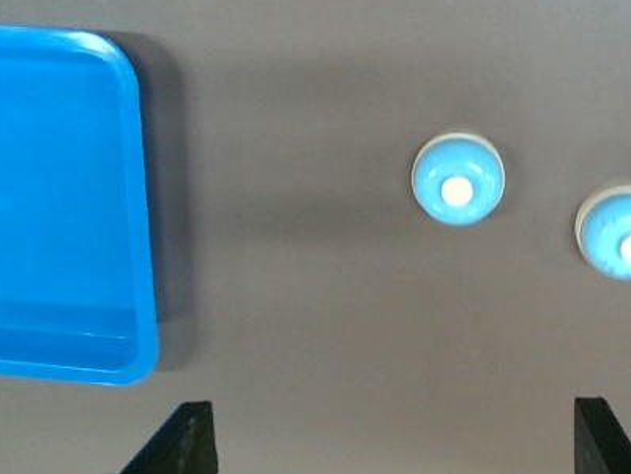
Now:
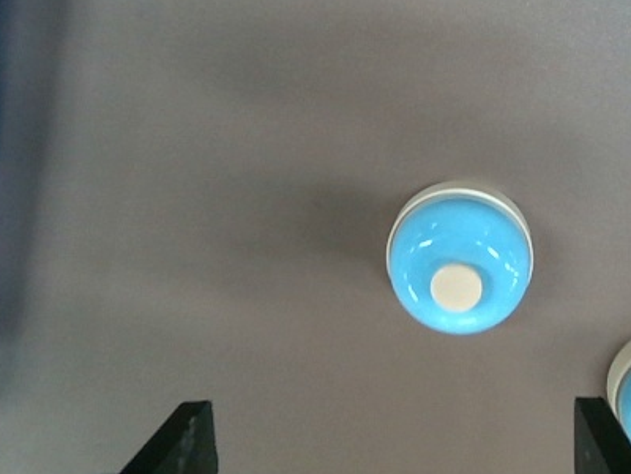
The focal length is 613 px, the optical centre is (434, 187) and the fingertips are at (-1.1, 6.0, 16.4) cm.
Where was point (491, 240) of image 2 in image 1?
[472, 160]
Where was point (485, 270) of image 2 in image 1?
[471, 178]
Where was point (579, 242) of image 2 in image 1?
[530, 150]
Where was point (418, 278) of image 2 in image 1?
[434, 195]
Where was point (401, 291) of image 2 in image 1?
[426, 206]
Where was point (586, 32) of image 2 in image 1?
[496, 21]
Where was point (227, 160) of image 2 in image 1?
[302, 159]
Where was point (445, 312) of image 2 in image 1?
[455, 209]
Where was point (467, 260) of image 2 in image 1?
[459, 174]
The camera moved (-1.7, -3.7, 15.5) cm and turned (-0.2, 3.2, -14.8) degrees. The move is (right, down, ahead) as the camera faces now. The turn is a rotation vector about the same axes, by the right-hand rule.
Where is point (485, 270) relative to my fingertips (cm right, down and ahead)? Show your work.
Same point in image 1: (471, 178)
Lens distortion: small
Corrected for the turn = (471, 178) rotated by (0.2, -3.2, 14.8) degrees = (438, 181)
Disparity in y = 181 - 270 = -89 px
Pixels from centre = 181 - 187 = -6 px
Depth = (focal length * move down - pixels from centre * move ahead) / disparity = (613 * (-3.7) - (-6) * 15.5) / (-89) = (-2268.1 - (-93)) / (-89) = -2175.1 / (-89) = 24.4 cm
Right of the camera = (x - centre x) * depth / focal length = (485 - 434) * 24.4 / 613 = 2.0 cm
Down from the camera = (y - centre y) * depth / focal length = (270 - 187) * 24.4 / 613 = 3.3 cm
Offset = (right, down, depth) - fingertips = (2.0, 3.3, 24.4) - (-1.1, 6.0, 16.4) = (3.1, -2.7, 8.0) cm
If I closed now, would that point be between the fingertips? no
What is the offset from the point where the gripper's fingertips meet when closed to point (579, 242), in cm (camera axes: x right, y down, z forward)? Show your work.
Same point in image 1: (530, 150)
Lens distortion: small
Corrected for the turn = (530, 150) rotated by (0.2, -3.2, 14.8) degrees = (502, 169)
Disparity in x = 502 - 579 = -77 px
Pixels from centre = 502 - 434 = 68 px
Depth = (focal length * move right - pixels from centre * move ahead) / disparity = (613 * (-1.7) - 68 * 15.5) / (-77) = (-1042.1 - 1054) / (-77) = -2096.1 / (-77) = 27.2 cm
Right of the camera = (x - centre x) * depth / focal length = (579 - 434) * 27.2 / 613 = 6.4 cm
Down from the camera = (y - centre y) * depth / focal length = (242 - 187) * 27.2 / 613 = 2.4 cm
Offset = (right, down, depth) - fingertips = (6.4, 2.4, 27.2) - (-1.1, 6.0, 16.4) = (7.5, -3.6, 10.8) cm
If I closed now, would that point be between the fingertips? no
